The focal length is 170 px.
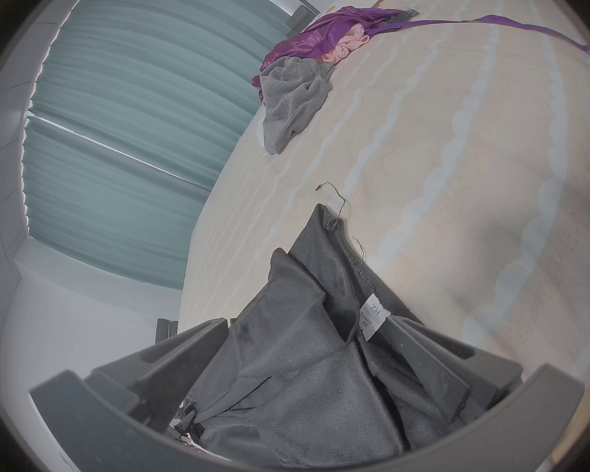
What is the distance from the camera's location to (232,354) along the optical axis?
20.6 centimetres

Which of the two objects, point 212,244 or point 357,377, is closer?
point 357,377

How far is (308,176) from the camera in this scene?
0.726 ft

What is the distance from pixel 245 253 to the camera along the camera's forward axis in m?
0.30

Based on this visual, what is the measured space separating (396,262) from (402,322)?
44 mm

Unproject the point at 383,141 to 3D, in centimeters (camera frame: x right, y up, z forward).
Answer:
(8.5, 9.2, 14.3)

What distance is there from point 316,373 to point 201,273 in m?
0.57

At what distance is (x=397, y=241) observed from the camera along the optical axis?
0.11 meters

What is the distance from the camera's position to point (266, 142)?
1.099 feet

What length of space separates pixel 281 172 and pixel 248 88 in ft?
4.49

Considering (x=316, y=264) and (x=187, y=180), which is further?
(x=187, y=180)

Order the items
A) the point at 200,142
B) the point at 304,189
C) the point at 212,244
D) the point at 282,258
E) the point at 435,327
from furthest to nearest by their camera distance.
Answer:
the point at 200,142 → the point at 212,244 → the point at 304,189 → the point at 282,258 → the point at 435,327

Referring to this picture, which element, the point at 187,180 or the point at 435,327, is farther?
the point at 187,180

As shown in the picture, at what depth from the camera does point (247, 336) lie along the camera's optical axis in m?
0.19

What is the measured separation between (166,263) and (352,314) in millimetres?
2422

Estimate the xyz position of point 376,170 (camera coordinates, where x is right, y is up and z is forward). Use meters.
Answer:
(0.073, 0.060, 0.142)

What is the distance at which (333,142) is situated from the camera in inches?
7.94

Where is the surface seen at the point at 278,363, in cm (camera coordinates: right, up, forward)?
(-1.6, -11.7, 13.8)

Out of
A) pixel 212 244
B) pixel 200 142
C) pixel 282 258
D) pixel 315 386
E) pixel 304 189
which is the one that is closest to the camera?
pixel 315 386

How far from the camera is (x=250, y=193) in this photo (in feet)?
1.29

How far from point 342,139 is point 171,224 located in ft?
6.40

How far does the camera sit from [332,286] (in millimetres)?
129

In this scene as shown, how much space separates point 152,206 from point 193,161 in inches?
25.28
